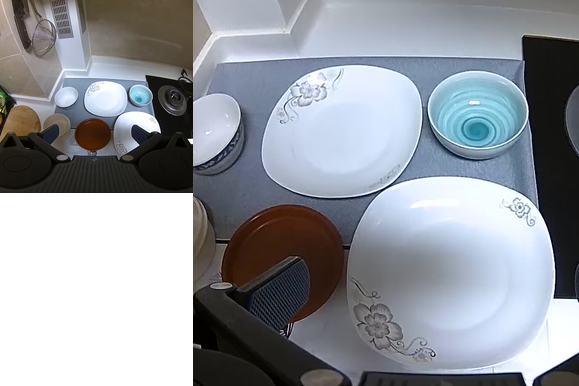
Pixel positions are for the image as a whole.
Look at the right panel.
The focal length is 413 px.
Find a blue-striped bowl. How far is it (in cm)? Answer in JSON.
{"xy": [478, 115], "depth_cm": 52.8}
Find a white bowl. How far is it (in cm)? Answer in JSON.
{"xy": [205, 135], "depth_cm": 48.5}
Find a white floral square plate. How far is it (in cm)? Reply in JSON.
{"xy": [343, 131], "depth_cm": 52.6}
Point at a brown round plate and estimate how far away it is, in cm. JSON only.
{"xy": [280, 241], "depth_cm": 44.7}
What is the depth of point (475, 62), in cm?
58.7
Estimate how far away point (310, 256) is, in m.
0.437
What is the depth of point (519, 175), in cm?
48.6
